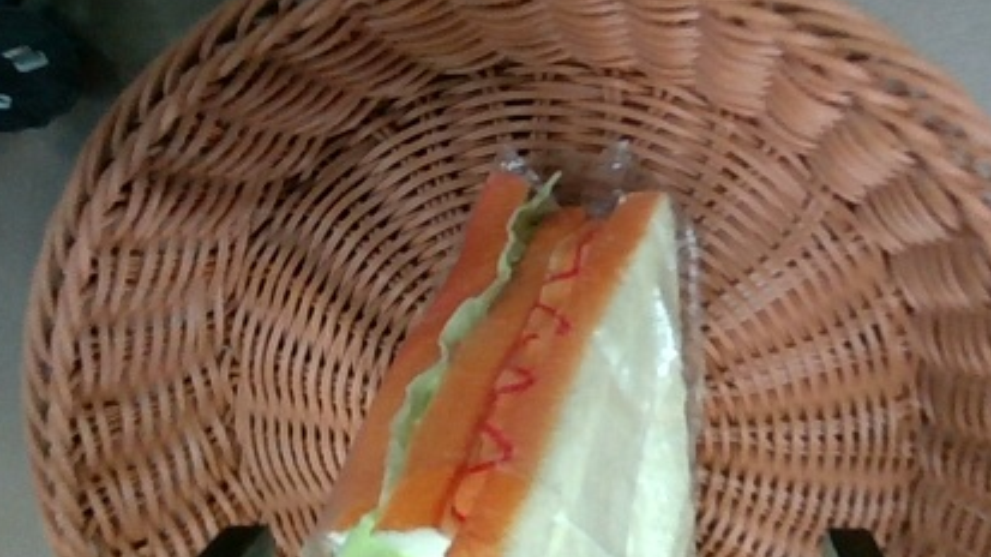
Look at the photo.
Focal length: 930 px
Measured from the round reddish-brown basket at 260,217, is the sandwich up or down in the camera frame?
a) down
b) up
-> a) down
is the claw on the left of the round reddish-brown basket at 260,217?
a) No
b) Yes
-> a) No
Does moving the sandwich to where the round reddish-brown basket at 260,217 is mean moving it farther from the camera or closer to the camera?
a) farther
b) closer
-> a) farther
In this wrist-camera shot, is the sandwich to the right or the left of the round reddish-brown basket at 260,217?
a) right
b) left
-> a) right
